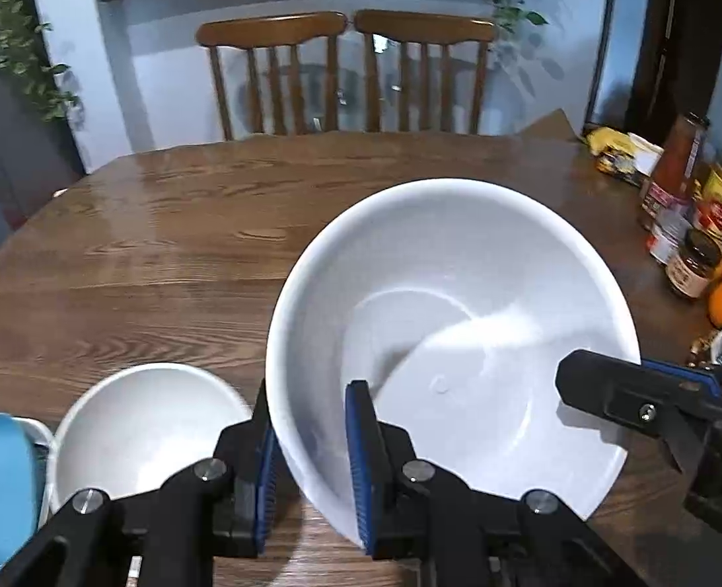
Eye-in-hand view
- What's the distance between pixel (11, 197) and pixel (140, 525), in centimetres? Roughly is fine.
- About 136 centimetres
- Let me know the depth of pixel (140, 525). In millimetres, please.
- About 62 millimetres
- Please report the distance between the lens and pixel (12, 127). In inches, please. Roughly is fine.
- About 33 inches
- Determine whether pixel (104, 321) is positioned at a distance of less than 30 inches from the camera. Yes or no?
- Yes
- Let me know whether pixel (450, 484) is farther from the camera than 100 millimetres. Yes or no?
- No
